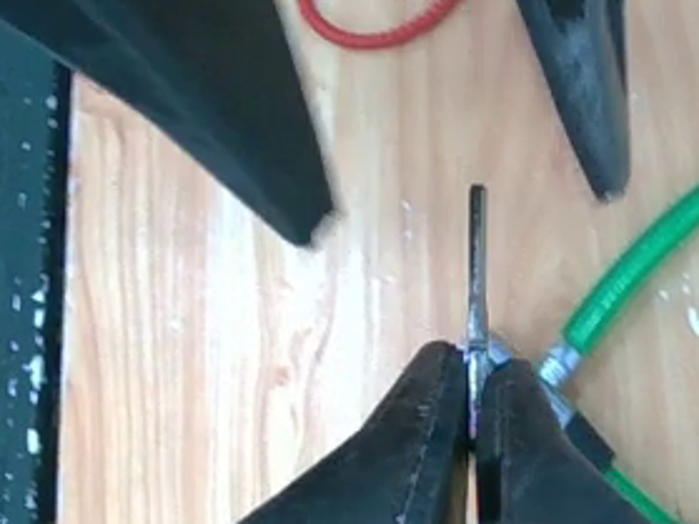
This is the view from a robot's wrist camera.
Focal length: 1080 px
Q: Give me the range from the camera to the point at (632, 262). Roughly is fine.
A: 34 centimetres
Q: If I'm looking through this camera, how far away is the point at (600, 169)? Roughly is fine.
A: 15 centimetres
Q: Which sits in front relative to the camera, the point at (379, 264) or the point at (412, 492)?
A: the point at (412, 492)
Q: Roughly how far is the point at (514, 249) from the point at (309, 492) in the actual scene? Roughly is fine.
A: 27 centimetres
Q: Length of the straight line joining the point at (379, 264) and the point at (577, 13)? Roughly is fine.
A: 25 centimetres
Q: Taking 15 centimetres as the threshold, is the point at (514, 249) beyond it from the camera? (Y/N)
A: Y
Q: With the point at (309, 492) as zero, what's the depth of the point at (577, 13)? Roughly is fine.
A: 2 centimetres
